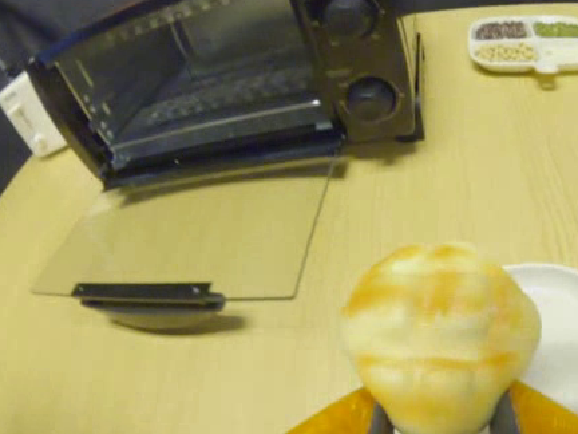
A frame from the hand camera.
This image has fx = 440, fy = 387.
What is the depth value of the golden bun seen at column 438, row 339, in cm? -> About 11.5 centimeters
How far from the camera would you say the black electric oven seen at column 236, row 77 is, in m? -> About 0.457 meters
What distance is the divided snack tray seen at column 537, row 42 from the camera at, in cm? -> About 37.2 centimeters
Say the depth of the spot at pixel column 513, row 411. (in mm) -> About 101 millimeters
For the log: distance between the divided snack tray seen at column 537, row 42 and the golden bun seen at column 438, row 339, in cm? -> About 42.6 centimeters
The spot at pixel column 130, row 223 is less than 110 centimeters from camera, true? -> Yes
